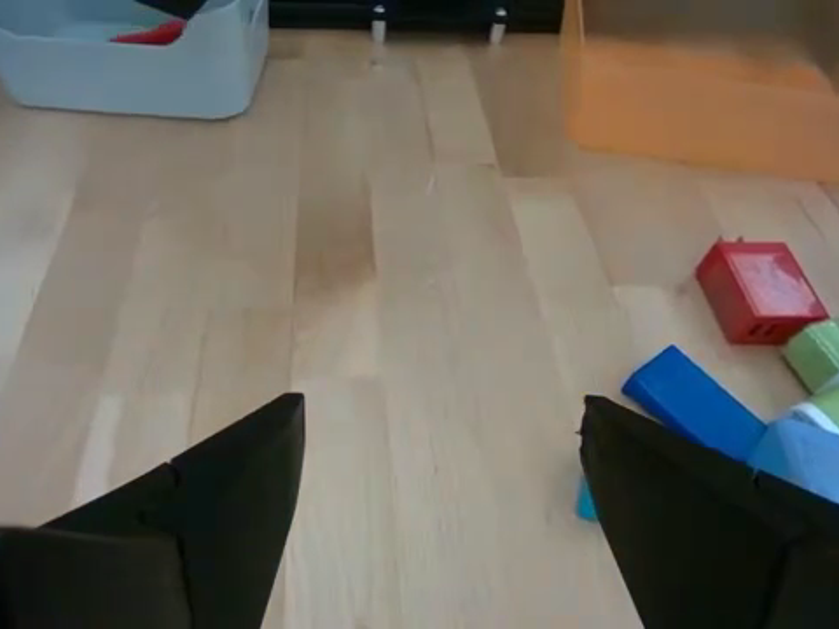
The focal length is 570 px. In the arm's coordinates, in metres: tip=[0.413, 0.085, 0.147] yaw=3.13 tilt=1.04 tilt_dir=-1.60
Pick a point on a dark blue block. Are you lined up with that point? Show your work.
Dark blue block: pixel (693, 402)
Where the gripper would land, going straight down: (399, 607)
Error right in the image ≈ 0.144 m
Error up in the image ≈ 0.090 m
Image right, in the arm's axes = (cos(yaw), sin(yaw)) = (cos(3.13), sin(3.13)) = (-1.000, 0.012)
Image up, in the arm's axes = (-sin(yaw), cos(yaw)) = (-0.012, -1.000)
Move = error right × image right + error up × image up = 0.144 × (-1.000, 0.012) + 0.090 × (-0.012, -1.000) = (-0.145, -0.088) m
Target = tip + move = (0.413, 0.085) + (-0.145, -0.088) = (0.268, -0.003) m
Length of the move = √((-0.145)² + (-0.088)²) = 0.170 m
Lined up (within 0.02 m)? 0.170 ≥ 0.02, so no
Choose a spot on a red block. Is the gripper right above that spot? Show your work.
Red block: pixel (762, 290)
Where the gripper would land, going straight down: (399, 607)
Error right in the image ≈ 0.199 m
Error up in the image ≈ 0.154 m
Image right, in the arm's axes = (cos(yaw), sin(yaw)) = (cos(3.13), sin(3.13)) = (-1.000, 0.012)
Image up, in the arm's axes = (-sin(yaw), cos(yaw)) = (-0.012, -1.000)
Move = error right × image right + error up × image up = 0.199 × (-1.000, 0.012) + 0.154 × (-0.012, -1.000) = (-0.201, -0.152) m
Target = tip + move = (0.413, 0.085) + (-0.201, -0.152) = (0.212, -0.067) m
Length of the move = √((-0.201)² + (-0.152)²) = 0.252 m
Lined up (within 0.02 m)? 0.252 ≥ 0.02, so no
